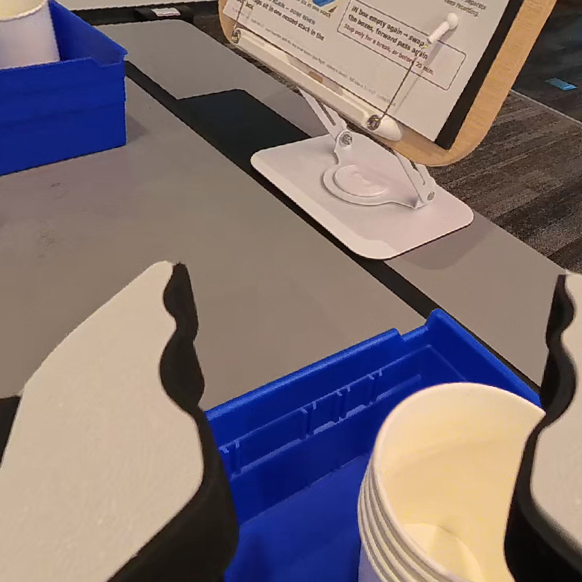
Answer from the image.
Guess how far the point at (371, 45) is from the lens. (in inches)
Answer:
The depth is 17.6in.
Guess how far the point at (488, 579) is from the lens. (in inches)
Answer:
The depth is 9.4in.
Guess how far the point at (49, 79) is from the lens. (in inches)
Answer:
The depth is 22.0in.
